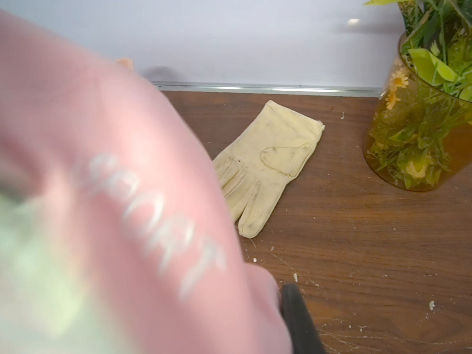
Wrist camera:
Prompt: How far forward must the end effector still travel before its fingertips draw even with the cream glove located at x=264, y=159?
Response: 11.2 inches

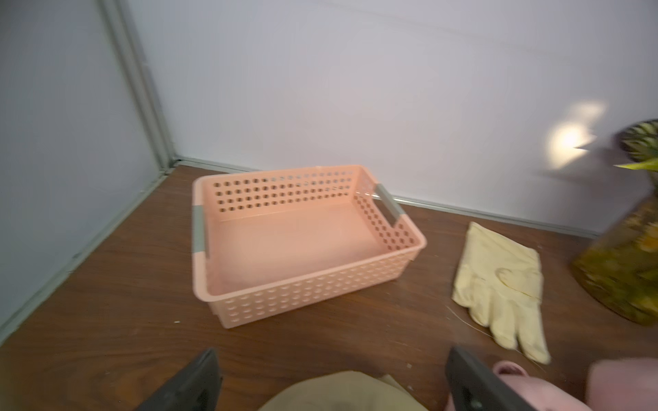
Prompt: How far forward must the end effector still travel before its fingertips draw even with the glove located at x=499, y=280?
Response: 10.2 inches

